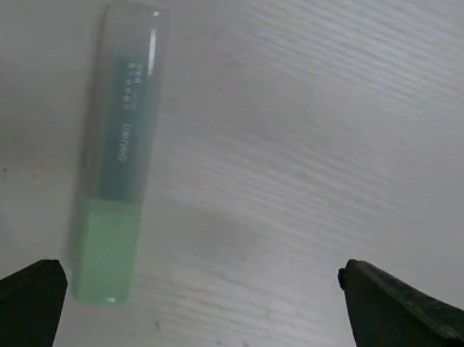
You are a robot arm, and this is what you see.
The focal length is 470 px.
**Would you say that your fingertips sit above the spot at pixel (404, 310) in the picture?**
Yes.

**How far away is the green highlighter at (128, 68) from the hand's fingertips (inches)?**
~3.2 inches.

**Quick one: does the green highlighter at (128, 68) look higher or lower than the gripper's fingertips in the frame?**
Higher.

